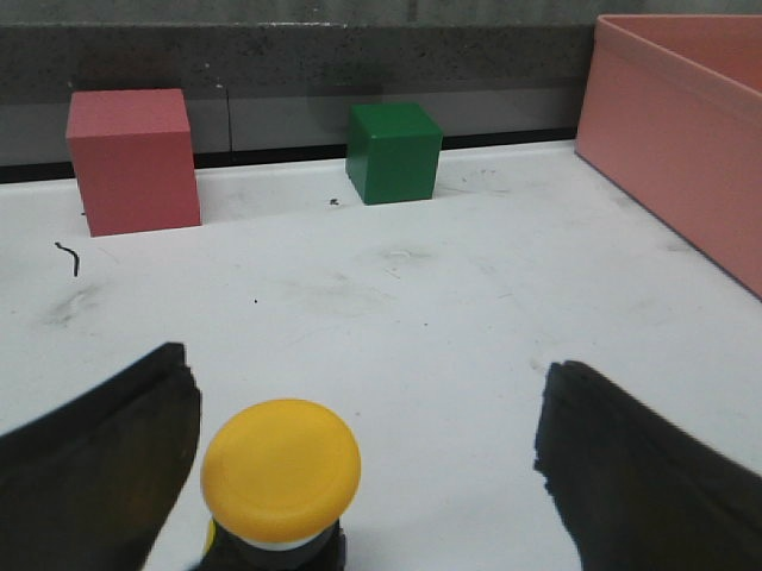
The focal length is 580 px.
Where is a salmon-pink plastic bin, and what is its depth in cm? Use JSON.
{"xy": [670, 124], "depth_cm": 36.7}
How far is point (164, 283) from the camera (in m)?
0.301
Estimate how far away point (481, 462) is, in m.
0.231
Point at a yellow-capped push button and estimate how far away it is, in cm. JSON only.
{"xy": [281, 464], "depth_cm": 13.4}
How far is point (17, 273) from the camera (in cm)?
29.7
